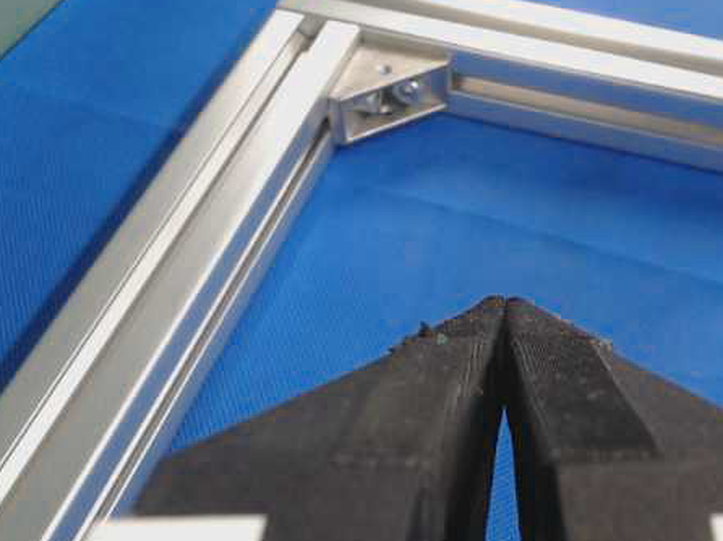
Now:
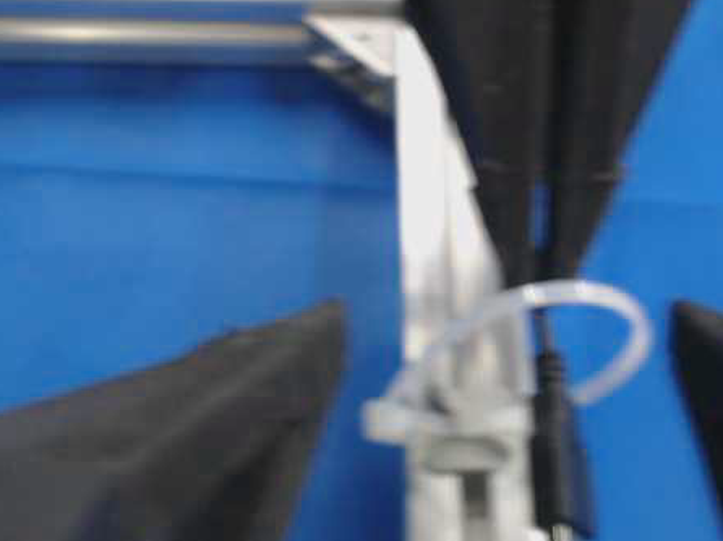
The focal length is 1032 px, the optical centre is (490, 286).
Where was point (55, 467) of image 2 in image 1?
on the gripper
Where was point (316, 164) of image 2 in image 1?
out of view
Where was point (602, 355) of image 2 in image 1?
out of view
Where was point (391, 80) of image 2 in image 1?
out of view
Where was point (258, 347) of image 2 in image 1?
on the gripper
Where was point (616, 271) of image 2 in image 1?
out of view
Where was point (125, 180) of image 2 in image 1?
out of view
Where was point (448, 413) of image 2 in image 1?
out of view
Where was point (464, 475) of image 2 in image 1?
out of view
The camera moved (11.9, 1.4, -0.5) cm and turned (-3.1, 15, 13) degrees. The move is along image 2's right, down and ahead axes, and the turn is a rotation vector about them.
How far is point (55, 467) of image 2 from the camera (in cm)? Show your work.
Match in image 1: it moves with the camera, so can't triangulate
Depth by eye ≈ 8.1 cm
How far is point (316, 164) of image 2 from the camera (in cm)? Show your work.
Match in image 1: out of view, so can't triangulate
Depth by eye ≈ 31.3 cm
